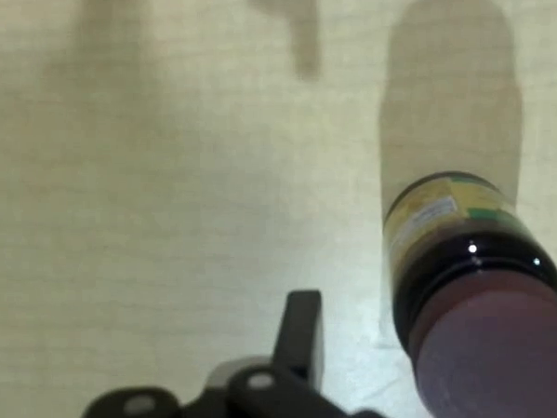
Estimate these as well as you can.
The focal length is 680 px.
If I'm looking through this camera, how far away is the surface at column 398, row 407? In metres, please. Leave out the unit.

0.262

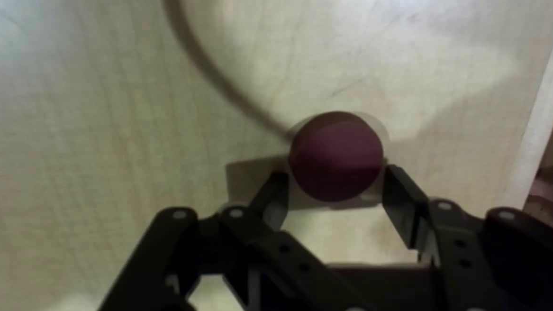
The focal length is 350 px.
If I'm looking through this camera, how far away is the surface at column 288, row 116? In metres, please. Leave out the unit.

0.147

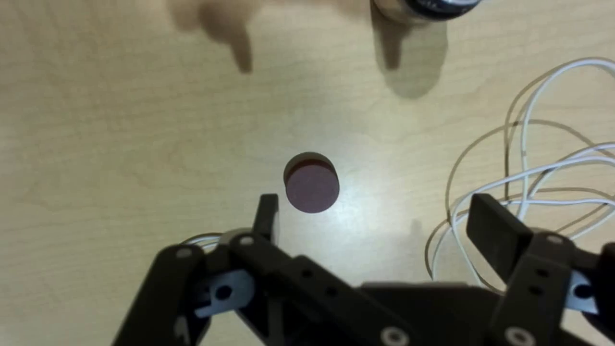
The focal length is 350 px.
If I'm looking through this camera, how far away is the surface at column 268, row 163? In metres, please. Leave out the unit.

0.264

